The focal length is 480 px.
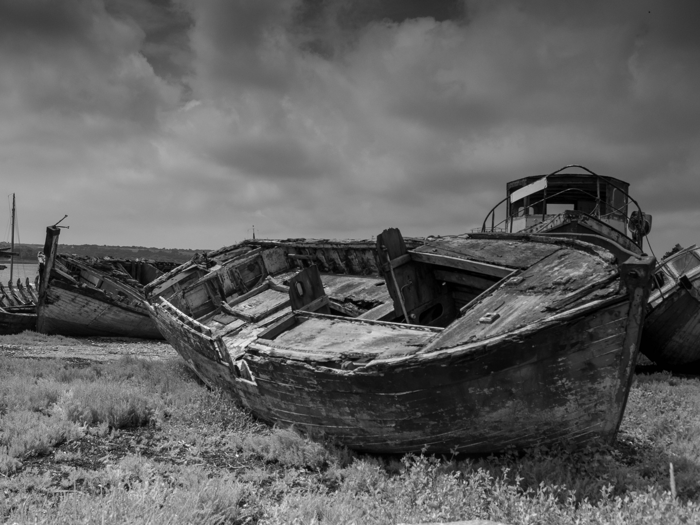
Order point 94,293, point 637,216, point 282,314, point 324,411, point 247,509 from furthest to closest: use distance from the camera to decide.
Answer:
point 94,293 > point 637,216 > point 282,314 > point 324,411 > point 247,509

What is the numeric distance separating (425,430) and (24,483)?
3.89m

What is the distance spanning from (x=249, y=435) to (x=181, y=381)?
348 cm

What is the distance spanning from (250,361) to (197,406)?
6.24 feet

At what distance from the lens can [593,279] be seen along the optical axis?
4.65 m

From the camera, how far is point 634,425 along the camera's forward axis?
629 cm

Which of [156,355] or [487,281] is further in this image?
[156,355]

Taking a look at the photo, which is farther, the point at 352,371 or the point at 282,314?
the point at 282,314

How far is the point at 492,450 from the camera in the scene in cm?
471

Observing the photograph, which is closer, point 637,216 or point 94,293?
point 637,216

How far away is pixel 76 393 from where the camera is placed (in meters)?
7.40

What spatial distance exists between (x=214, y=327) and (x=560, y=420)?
675cm

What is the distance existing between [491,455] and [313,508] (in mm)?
1820

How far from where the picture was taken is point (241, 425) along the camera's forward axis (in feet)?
21.5

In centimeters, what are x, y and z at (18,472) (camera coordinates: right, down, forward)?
(-343, 217, 492)

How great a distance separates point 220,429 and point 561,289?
4.66 meters

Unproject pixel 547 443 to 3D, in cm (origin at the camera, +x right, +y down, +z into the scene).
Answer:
(191, 175, 464)

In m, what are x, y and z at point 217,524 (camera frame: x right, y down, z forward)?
(-1.12, 2.21, 4.03)

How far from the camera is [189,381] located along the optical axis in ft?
29.8

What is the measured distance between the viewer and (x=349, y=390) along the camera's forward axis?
16.0 ft

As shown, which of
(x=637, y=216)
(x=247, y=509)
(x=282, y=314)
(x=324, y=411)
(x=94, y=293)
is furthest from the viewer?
(x=94, y=293)

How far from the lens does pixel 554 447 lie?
15.3 feet

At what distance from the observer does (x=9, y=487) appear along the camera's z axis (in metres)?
4.52
